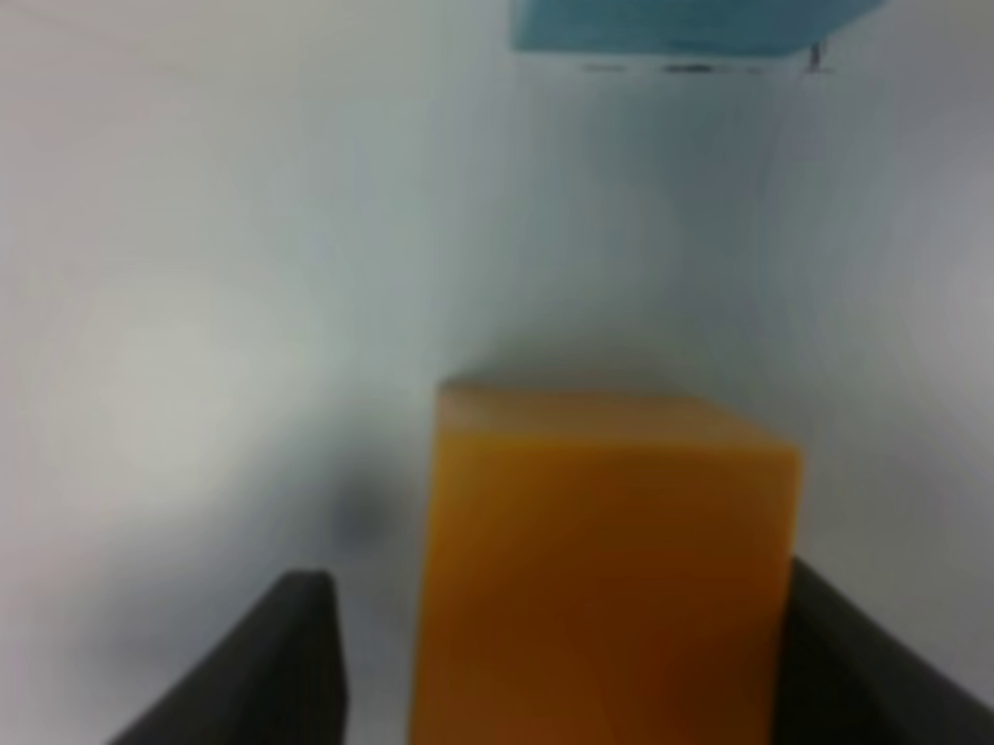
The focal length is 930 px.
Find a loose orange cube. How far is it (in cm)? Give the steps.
Pixel: (606, 544)
Edge pixels: (426, 562), (787, 588)
Apparent span = √((787 - 426)² + (588 - 562)²) = 362 px
Real span ≈ 3.9 cm
Depth = focal length × real span / apparent span = 930 × 3.9 / 362 = 10.0 cm
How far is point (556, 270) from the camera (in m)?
0.127
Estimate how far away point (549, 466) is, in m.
0.097
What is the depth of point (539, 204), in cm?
12.6
